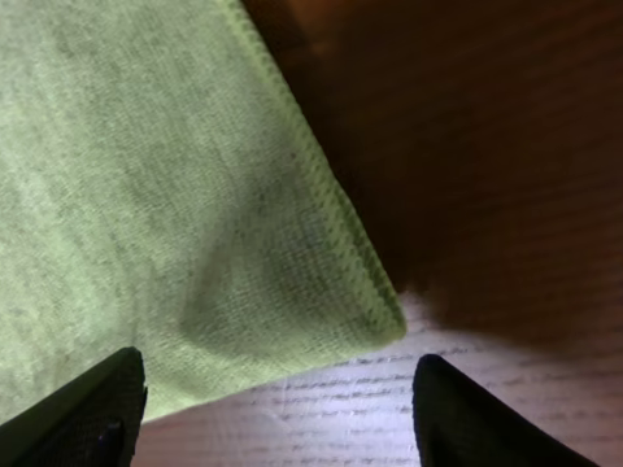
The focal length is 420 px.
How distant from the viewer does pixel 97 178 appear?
0.122 metres

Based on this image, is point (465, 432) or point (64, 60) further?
point (64, 60)

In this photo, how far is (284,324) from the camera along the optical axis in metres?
0.101

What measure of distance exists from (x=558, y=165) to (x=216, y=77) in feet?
0.273

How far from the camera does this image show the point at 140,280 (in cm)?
12.4

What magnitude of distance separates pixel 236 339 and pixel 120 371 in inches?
1.26

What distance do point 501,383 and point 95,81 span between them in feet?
0.448

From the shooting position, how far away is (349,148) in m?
0.108

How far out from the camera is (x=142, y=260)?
123 millimetres

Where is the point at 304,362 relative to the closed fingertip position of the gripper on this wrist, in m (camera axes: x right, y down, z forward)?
(0.006, -0.003, 0.009)

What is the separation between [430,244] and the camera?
10.7 cm

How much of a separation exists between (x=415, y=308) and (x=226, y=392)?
0.183 ft

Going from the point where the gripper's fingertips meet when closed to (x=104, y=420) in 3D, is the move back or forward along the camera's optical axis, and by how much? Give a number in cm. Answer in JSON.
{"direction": "back", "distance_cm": 2.2}

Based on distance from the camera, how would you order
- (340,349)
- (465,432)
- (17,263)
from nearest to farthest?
(465,432), (340,349), (17,263)

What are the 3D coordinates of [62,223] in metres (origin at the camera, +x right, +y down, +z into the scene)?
(-0.080, -0.003, 0.129)

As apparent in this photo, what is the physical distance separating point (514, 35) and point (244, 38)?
0.061 metres

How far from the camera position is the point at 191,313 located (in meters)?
0.112

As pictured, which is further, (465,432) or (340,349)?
(340,349)

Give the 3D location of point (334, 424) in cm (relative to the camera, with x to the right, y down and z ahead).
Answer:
(0.6, 5.6, 12.5)

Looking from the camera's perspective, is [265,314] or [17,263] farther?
[17,263]

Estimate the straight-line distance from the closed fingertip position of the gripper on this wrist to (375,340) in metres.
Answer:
0.025

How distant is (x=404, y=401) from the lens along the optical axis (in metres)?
0.117

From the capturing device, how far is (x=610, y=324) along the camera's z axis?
0.328 ft

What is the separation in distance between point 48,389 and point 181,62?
0.122 metres

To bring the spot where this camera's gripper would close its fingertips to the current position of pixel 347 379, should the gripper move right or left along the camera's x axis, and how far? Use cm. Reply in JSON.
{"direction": "right", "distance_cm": 1.8}

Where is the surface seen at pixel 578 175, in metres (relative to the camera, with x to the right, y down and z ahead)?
(0.058, -0.013, 0.096)

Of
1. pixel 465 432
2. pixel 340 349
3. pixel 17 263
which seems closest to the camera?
pixel 465 432
